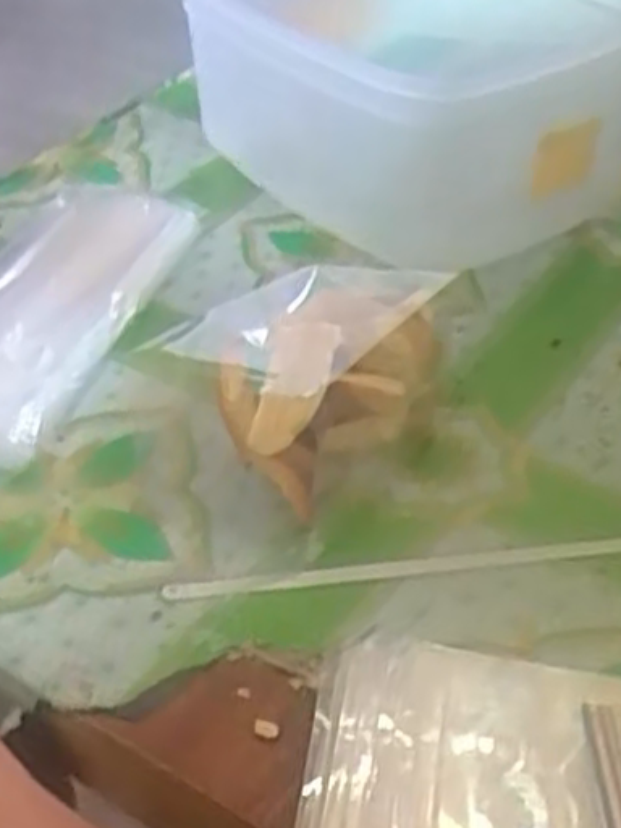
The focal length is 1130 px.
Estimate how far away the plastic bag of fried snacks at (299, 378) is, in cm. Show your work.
Edges: (251, 466), (456, 275)
Real size ≈ 15.8 cm
Size in the image = sqrt((456 - 251)^2 + (466 - 275)^2) = 280 px
Depth = focal length * real size / size in the image = 1130 * 15.8 / 280 = 63.8 cm
